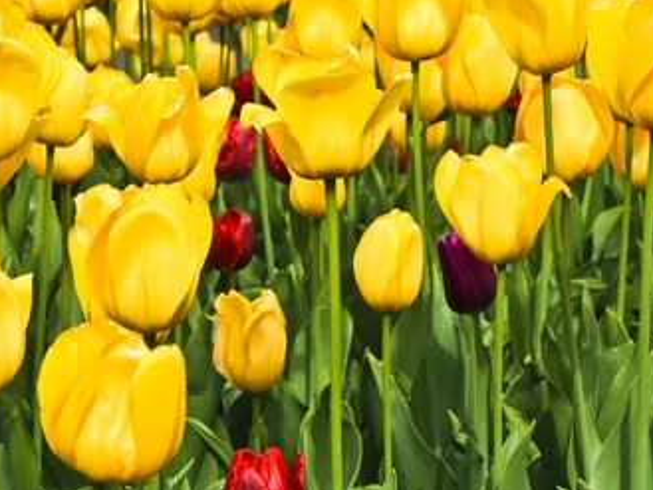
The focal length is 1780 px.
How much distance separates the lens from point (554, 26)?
2116 millimetres

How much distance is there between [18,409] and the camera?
218 centimetres

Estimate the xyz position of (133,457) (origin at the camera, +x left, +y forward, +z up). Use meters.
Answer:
(0.16, 1.47, -0.17)

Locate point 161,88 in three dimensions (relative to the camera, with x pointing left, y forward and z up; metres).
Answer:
(0.19, 2.09, 0.18)

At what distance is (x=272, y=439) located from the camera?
2.26 meters

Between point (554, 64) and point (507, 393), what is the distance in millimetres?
417

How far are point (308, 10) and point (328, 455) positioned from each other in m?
0.73

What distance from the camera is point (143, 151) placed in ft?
6.88

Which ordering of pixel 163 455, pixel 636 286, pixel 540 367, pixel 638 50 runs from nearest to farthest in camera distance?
pixel 163 455 → pixel 638 50 → pixel 540 367 → pixel 636 286

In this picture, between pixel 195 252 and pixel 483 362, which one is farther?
pixel 483 362

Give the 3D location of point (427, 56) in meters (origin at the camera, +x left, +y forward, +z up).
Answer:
(-0.13, 2.31, 0.25)

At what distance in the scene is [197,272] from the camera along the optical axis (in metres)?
1.64

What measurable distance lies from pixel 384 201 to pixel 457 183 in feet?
3.69

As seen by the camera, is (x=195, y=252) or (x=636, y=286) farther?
(x=636, y=286)

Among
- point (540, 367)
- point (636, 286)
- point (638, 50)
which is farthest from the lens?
point (636, 286)

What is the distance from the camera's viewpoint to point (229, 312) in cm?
194

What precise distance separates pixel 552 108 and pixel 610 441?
1.51 feet

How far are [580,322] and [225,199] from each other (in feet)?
3.35

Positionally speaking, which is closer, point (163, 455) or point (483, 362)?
point (163, 455)

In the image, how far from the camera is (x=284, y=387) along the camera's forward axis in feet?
7.28

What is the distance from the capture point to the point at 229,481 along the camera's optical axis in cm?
179

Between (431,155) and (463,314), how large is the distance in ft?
3.07

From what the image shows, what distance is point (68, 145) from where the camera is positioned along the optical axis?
235cm
